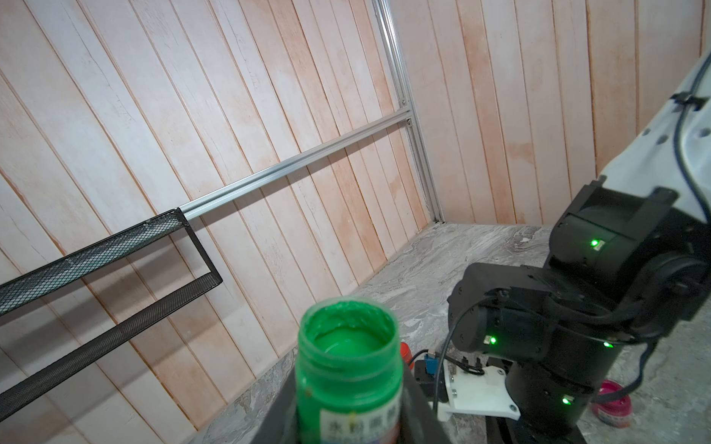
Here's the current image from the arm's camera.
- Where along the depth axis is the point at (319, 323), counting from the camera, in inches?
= 2.9
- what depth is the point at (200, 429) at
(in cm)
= 48.5
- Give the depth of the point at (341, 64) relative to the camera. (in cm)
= 69.5
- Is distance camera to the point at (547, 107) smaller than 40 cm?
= nope
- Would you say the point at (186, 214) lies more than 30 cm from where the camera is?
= yep
